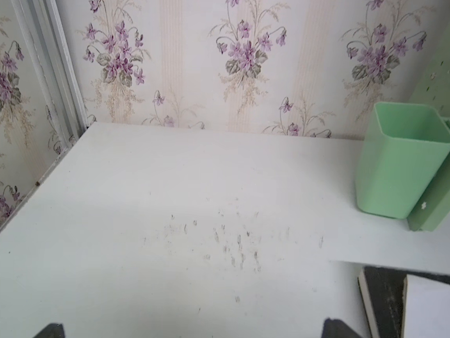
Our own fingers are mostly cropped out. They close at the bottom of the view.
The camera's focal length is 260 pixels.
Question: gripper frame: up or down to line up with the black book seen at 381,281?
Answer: down

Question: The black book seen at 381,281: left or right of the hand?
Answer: right

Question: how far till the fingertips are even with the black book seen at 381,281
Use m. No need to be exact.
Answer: 0.11 metres

